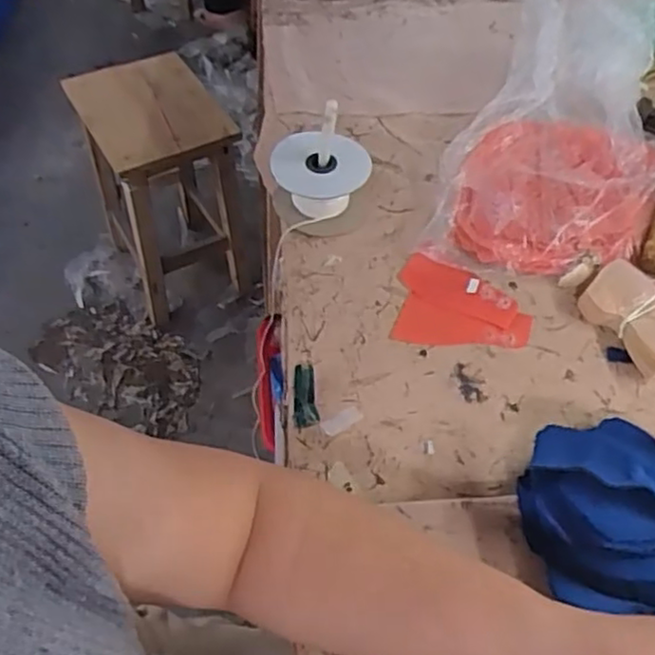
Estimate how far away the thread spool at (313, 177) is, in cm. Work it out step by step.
Opposite edges: (269, 167), (372, 167)
Actual size: about 9.9 cm
Apparent size = 372 - 269 = 103 px
Focal length: about 680 px
Distance from the camera = focal length * actual size / apparent size = 680 * 9.9 / 103 = 65.4 cm
